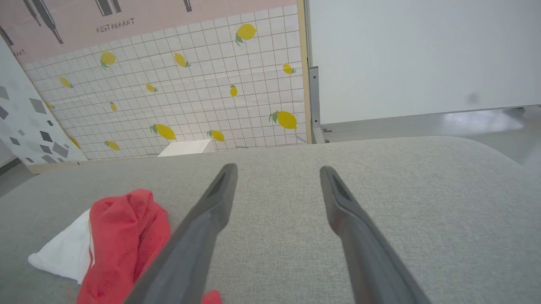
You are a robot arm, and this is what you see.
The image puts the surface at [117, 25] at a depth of 758 mm.
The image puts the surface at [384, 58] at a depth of 907 mm.
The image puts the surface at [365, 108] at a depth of 1041 mm.
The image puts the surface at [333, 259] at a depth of 212 mm.
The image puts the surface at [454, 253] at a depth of 201 mm.
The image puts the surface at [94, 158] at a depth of 1147 mm.
